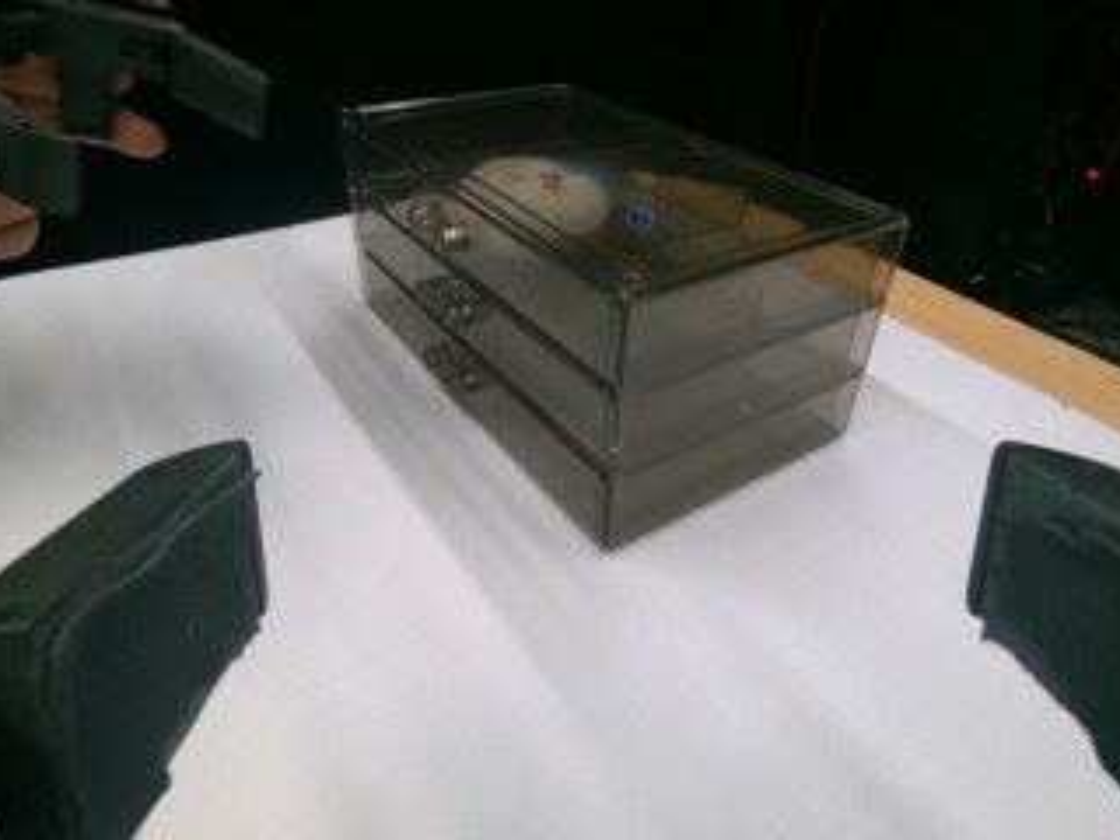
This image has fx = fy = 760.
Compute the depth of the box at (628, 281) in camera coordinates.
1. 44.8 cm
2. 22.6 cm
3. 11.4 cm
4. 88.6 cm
2

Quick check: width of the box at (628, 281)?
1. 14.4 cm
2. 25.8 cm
2

